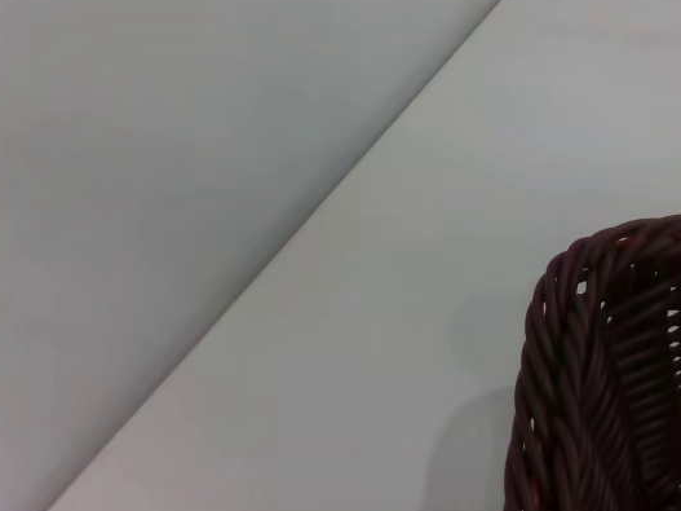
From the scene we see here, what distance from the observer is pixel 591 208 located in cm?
38.7

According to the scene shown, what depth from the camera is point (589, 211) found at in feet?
1.267

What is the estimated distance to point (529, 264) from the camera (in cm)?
37.0

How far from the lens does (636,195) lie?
1.264 ft

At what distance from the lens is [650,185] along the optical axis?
387mm
